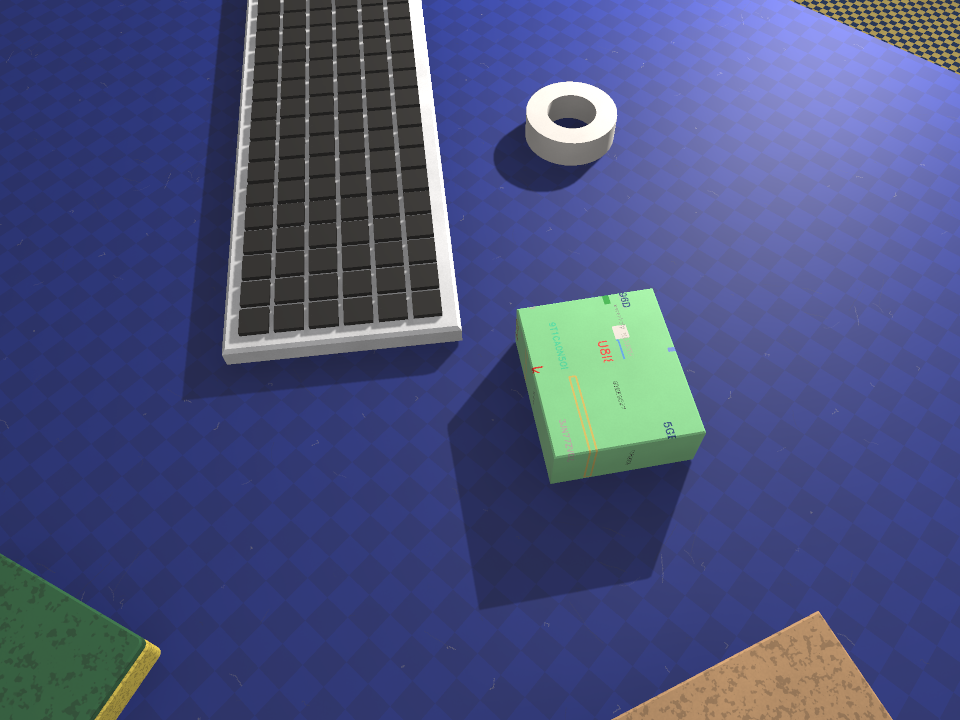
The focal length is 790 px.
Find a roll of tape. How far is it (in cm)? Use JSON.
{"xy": [570, 106], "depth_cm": 52.7}
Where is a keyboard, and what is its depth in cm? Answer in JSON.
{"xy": [337, 186], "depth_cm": 48.5}
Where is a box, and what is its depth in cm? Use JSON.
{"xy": [606, 386], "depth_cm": 38.7}
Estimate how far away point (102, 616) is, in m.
0.34
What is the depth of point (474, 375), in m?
0.43
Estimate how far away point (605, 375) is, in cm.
39.1
